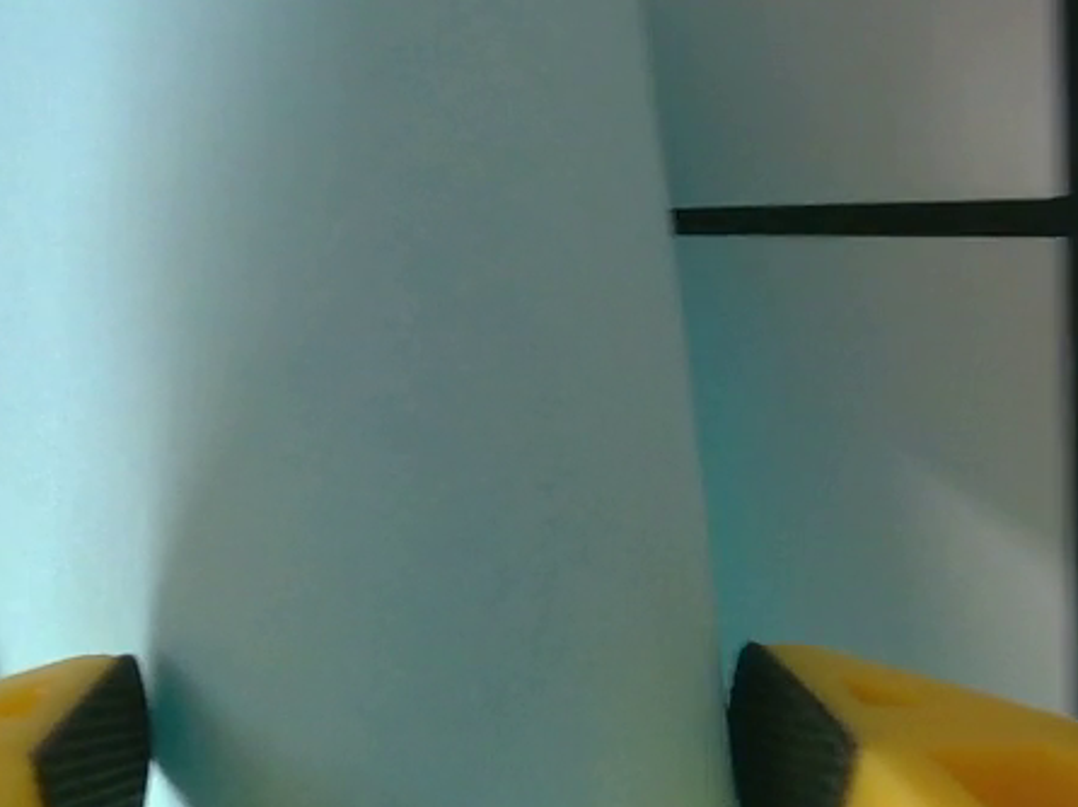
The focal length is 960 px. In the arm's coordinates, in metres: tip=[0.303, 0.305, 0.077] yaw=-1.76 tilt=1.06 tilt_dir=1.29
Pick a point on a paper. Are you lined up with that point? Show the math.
Paper: pixel (300, 363)
Where the gripper would land if lowered straight down: (438, 698)
Error right in the image ~ -0.006 m
Error up in the image ~ 0.036 m
Image right, in the arm's axes = (cos(yaw), sin(yaw)) = (cos(-1.76), sin(-1.76)) = (-0.188, -0.982)
Image up, in the arm's axes = (-sin(yaw), cos(yaw)) = (0.982, -0.188)
Move = error right * image right + error up * image up = -0.006 * (-0.188, -0.982) + 0.036 * (0.982, -0.188) = (0.036, -0.001) m
Target = tip + move = (0.303, 0.305) + (0.036, -0.001) = (0.339, 0.304) m
Length of the move = sqrt(0.036**2 + (-0.001)**2) = 0.036 m
Lined up (within 0.02 m)? 0.036 >= 0.02, so no
